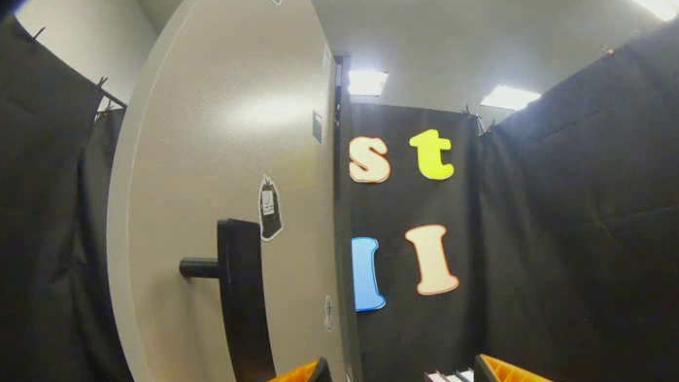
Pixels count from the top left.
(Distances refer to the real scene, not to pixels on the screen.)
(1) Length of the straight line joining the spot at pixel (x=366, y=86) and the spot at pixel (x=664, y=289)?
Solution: The real-world distance between the spot at pixel (x=366, y=86) and the spot at pixel (x=664, y=289) is approximately 289.7 cm.
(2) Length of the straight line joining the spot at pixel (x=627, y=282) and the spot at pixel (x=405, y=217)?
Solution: From the spot at pixel (x=627, y=282) to the spot at pixel (x=405, y=217) it is 83.4 cm.
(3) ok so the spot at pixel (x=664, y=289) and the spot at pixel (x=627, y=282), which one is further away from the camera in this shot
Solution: Of the two, the spot at pixel (x=664, y=289) and the spot at pixel (x=627, y=282), the farther is the spot at pixel (x=627, y=282).
